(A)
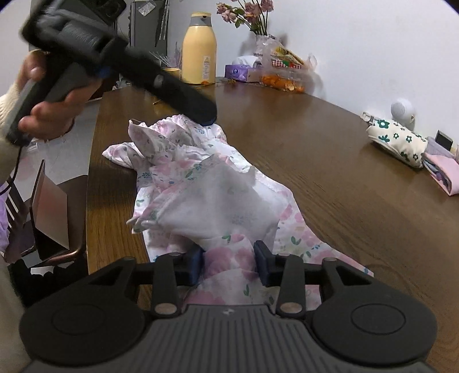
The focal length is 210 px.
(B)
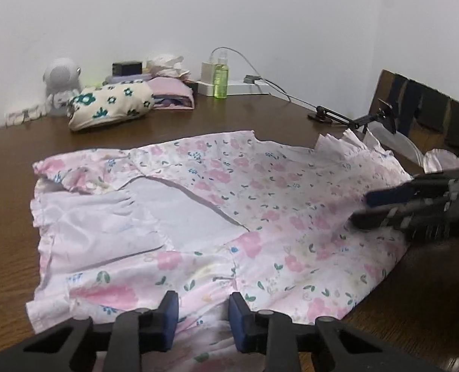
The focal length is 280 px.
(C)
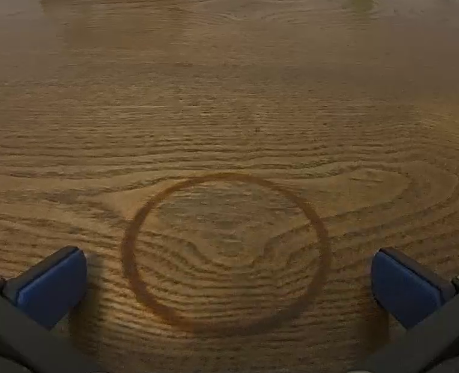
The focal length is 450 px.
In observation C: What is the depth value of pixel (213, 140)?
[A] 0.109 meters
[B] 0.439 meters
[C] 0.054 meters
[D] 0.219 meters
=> [D] 0.219 meters
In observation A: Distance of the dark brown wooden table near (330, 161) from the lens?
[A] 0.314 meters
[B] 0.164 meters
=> [A] 0.314 meters
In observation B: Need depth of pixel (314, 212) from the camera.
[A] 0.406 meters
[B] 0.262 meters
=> [B] 0.262 meters
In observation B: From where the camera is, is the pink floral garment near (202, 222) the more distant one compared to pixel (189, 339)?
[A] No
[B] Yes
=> [B] Yes
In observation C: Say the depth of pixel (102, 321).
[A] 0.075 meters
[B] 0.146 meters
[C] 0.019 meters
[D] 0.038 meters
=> [B] 0.146 meters
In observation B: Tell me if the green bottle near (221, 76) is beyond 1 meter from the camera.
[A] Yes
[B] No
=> [B] No
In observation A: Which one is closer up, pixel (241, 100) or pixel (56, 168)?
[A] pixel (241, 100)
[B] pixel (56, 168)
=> [A] pixel (241, 100)
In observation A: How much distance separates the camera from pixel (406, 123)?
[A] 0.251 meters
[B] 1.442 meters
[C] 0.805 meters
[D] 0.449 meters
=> [D] 0.449 meters
